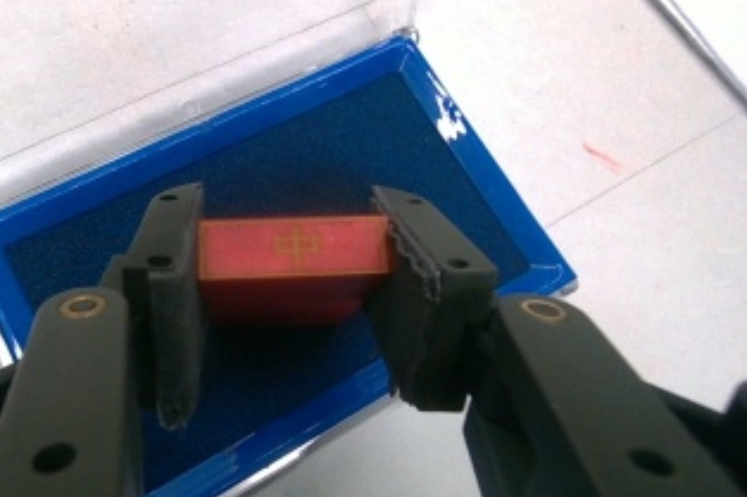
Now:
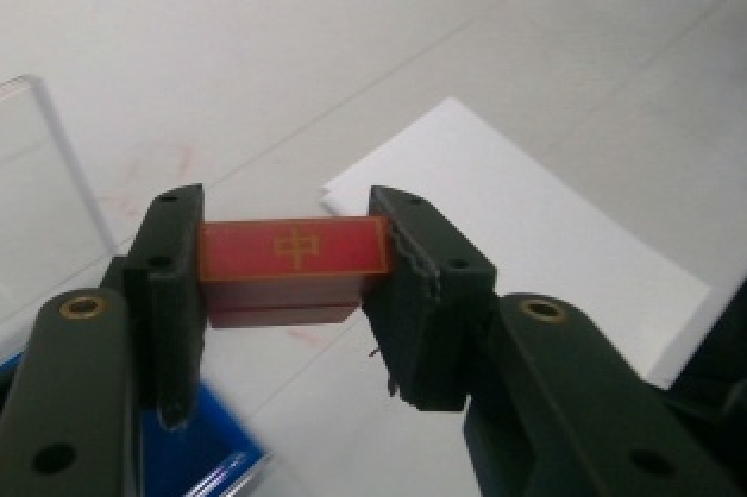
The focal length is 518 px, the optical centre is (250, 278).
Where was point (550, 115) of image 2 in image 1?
out of view
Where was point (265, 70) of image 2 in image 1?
out of view
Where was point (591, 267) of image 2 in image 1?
out of view
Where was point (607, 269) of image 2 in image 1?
out of view
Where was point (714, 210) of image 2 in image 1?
out of view
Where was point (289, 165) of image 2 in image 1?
out of view
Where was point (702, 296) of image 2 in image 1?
out of view
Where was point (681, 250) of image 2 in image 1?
out of view
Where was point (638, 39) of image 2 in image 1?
out of view
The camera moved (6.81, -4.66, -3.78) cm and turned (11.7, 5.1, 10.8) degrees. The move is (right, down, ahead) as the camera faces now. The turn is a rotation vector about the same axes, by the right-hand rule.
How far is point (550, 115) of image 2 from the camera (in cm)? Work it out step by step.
Match in image 1: out of view, so can't triangulate
Estimated depth ≈ 28.9 cm
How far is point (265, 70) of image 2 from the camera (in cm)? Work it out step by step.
Match in image 1: out of view, so can't triangulate
Estimated depth ≈ 28.4 cm
